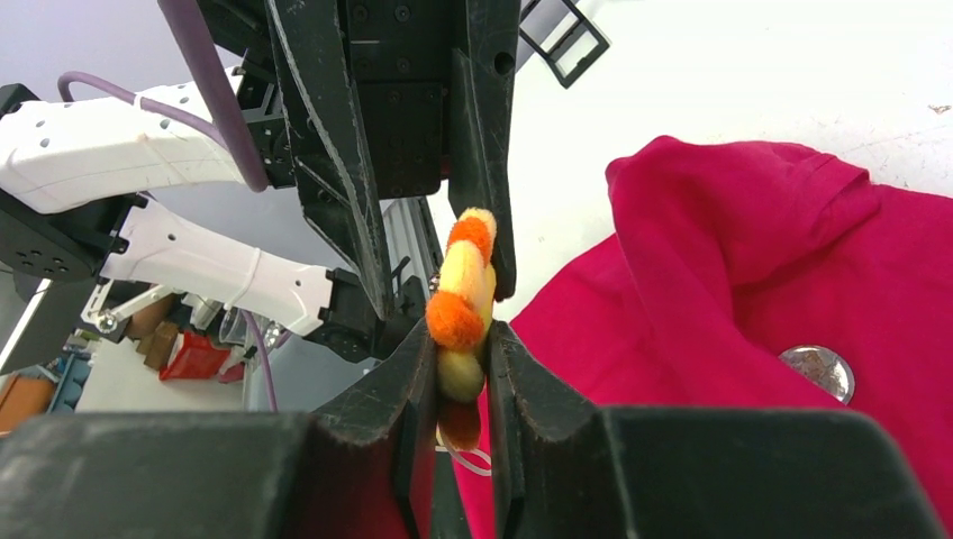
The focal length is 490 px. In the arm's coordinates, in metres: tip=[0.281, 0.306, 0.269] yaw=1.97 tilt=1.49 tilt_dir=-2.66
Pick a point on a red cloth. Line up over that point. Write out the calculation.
Red cloth: at (769, 255)
Where the gripper would land: (765, 456)
Error right in the picture ≈ 0.049 m
Error up in the picture ≈ 0.106 m
Picture right, in the arm's axes = (cos(yaw), sin(yaw)) = (cos(1.97), sin(1.97)) = (-0.389, 0.921)
Picture up, in the arm's axes = (-sin(yaw), cos(yaw)) = (-0.921, -0.389)
Move = error right × picture right + error up × picture up = 0.049 × (-0.389, 0.921) + 0.106 × (-0.921, -0.389) = (-0.117, 0.004) m
Goal = tip + move = (0.281, 0.306) + (-0.117, 0.004) = (0.164, 0.310) m
Distance to move = √((-0.117)² + 0.004²) = 0.117 m
Already lined up (within 0.02 m)? 0.117 ≥ 0.02, so no
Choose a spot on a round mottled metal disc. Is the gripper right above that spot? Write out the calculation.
Round mottled metal disc: at (815, 362)
Where the gripper would land: (765, 456)
Error right in the picture ≈ 0.045 m
Error up in the picture ≈ 0.047 m
Picture right, in the arm's axes = (cos(yaw), sin(yaw)) = (cos(1.97), sin(1.97)) = (-0.389, 0.921)
Picture up, in the arm's axes = (-sin(yaw), cos(yaw)) = (-0.921, -0.389)
Move = error right × picture right + error up × picture up = 0.045 × (-0.389, 0.921) + 0.047 × (-0.921, -0.389) = (-0.061, 0.023) m
Goal = tip + move = (0.281, 0.306) + (-0.061, 0.023) = (0.220, 0.329) m
Distance to move = √((-0.061)² + 0.023²) = 0.065 m
Lined up (within 0.02 m)? 0.065 ≥ 0.02, so no
